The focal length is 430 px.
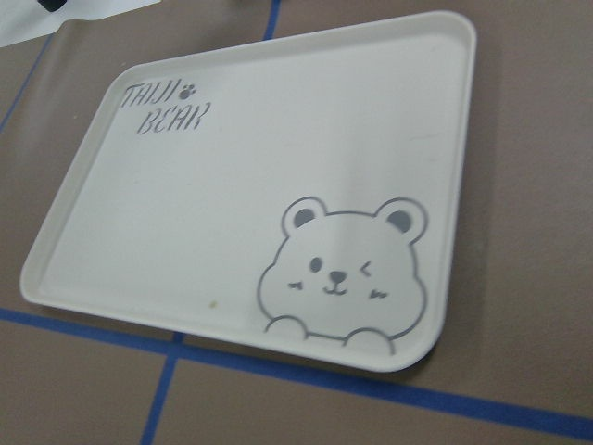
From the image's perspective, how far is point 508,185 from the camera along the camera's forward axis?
0.879 ft

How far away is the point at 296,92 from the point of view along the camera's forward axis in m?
0.376

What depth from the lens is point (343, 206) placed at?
1.008 feet

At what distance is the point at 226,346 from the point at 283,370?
4.7cm

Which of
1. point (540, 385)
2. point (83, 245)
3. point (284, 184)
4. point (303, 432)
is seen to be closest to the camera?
point (540, 385)

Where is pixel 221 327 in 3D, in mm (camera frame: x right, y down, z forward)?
(-53, 75, 302)

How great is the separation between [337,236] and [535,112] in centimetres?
15.3

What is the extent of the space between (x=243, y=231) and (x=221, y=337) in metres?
0.083

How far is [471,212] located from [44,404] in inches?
13.93

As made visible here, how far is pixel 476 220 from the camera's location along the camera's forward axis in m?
0.266

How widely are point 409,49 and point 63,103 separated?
1.402ft

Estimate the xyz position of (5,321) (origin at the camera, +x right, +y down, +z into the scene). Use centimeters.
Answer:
(-27.6, 9.5, 40.3)

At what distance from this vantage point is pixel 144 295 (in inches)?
13.63

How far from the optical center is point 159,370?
1.025ft

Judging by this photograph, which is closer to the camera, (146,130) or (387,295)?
(387,295)

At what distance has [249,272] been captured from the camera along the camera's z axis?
0.315 meters

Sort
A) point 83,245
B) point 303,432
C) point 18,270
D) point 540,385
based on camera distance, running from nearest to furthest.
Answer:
point 540,385 < point 303,432 < point 83,245 < point 18,270

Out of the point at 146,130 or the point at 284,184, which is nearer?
the point at 284,184

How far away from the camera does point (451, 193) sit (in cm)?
27.6

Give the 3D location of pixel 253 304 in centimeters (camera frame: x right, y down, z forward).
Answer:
(-3.1, 5.9, 30.2)

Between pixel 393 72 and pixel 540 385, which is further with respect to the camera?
pixel 393 72

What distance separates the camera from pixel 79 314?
369 millimetres

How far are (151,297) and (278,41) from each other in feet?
0.848
